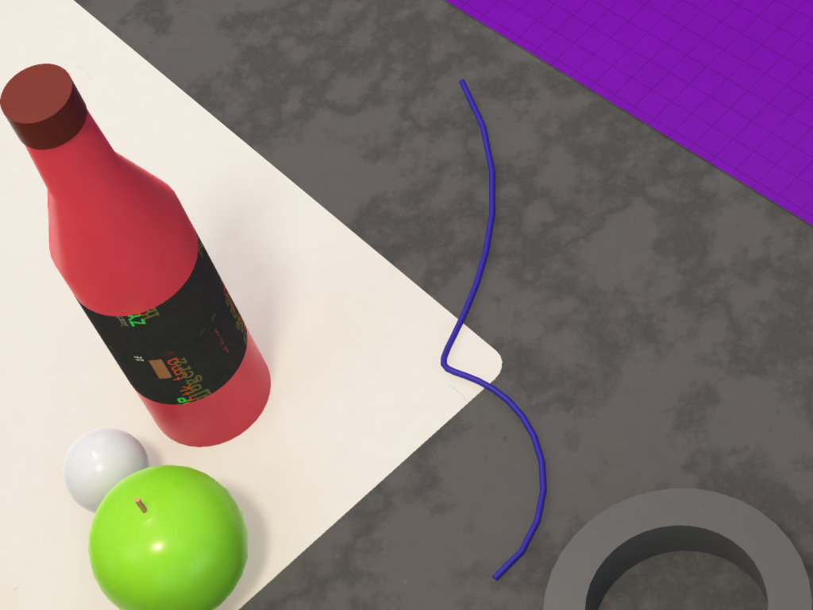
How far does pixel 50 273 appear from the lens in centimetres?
108.2

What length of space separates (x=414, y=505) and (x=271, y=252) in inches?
6.63

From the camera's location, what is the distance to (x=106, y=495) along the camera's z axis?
935 millimetres

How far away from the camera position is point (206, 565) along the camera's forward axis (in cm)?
91.0

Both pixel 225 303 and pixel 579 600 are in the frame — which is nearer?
pixel 579 600

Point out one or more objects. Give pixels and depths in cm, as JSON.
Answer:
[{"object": "ball", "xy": [101, 465], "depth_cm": 96.3}]

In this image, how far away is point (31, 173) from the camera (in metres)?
1.12

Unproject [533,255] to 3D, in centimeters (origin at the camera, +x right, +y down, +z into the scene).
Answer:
(6.1, -2.4, 102.1)

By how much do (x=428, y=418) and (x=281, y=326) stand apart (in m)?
0.10

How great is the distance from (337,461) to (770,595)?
218mm

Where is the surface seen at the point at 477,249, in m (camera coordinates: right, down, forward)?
(0.035, -0.027, 1.031)

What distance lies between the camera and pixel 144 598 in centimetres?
91.0

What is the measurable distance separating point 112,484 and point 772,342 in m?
0.31

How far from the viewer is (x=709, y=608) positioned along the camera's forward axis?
0.90 meters

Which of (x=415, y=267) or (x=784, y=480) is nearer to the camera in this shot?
(x=784, y=480)

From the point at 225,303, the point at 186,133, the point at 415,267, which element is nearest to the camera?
the point at 225,303

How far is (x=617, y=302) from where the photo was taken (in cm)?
99.5

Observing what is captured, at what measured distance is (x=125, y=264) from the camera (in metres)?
0.89
